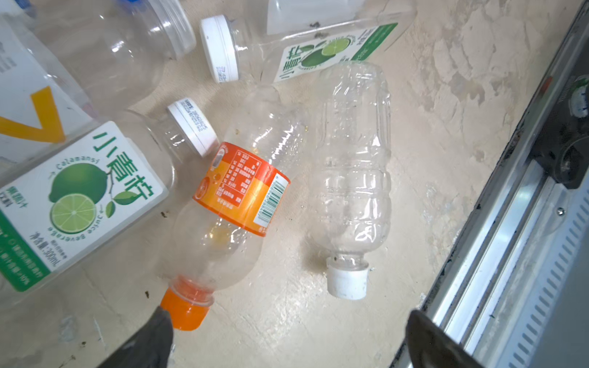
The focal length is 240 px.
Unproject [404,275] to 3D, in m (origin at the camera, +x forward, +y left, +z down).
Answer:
(0.241, -0.108, 0.084)

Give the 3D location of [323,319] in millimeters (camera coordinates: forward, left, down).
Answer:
(219, -26, 113)

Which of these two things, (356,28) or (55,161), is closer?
(55,161)

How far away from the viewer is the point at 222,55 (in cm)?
16.1

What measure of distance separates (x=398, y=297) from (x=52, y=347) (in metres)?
0.280

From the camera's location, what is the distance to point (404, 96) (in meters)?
0.249

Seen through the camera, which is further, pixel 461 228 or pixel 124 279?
pixel 461 228

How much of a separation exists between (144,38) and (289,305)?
0.214 m

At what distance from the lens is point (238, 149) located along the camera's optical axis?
154 millimetres

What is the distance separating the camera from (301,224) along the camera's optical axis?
21.8 centimetres

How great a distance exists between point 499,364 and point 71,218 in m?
0.395

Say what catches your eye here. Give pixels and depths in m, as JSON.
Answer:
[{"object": "desk", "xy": [445, 102], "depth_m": 0.261}, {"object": "lime-label bottle", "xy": [66, 204], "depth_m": 0.144}, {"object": "orange-capped bottle", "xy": [232, 204], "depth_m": 0.148}]

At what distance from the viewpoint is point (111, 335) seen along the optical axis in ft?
0.592

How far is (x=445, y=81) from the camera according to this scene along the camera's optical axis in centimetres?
26.2

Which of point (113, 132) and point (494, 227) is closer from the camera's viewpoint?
point (113, 132)

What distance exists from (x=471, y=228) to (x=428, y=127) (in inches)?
4.40

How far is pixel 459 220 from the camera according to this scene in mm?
259

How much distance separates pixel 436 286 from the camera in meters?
0.250
